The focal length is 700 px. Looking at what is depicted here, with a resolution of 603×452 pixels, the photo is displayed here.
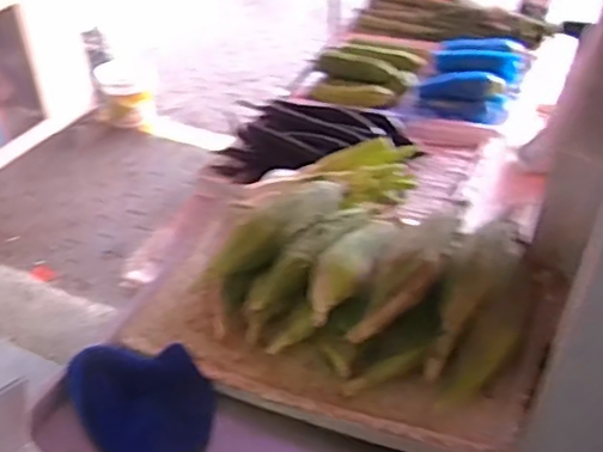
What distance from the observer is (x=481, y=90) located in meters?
1.938

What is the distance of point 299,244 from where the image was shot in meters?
0.968

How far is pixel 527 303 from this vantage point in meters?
0.954

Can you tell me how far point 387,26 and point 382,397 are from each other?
1874 mm

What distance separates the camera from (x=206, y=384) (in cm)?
88.8

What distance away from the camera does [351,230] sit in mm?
999

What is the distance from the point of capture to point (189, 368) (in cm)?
89.0

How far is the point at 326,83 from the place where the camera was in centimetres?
220.2

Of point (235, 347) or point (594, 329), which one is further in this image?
point (235, 347)

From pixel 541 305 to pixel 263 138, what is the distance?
0.877 meters

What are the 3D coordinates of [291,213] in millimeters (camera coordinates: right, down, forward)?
(-16, -16, 984)

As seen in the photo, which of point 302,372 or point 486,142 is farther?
point 486,142

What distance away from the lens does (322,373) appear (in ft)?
2.945

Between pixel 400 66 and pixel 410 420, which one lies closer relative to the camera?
pixel 410 420

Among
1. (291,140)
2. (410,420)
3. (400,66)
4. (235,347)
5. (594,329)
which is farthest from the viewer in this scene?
(400,66)

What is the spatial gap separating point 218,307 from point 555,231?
0.452 m

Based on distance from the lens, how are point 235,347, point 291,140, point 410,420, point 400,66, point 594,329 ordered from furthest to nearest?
point 400,66 → point 291,140 → point 235,347 → point 410,420 → point 594,329

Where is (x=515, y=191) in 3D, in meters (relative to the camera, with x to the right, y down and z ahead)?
(0.498, -0.073, 1.793)

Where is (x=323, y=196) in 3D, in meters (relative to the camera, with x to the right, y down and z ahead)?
(0.030, -0.041, 1.077)

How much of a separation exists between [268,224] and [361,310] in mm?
176

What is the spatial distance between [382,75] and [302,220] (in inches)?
45.52

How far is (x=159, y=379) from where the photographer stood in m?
0.875

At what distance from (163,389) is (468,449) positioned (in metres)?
0.367
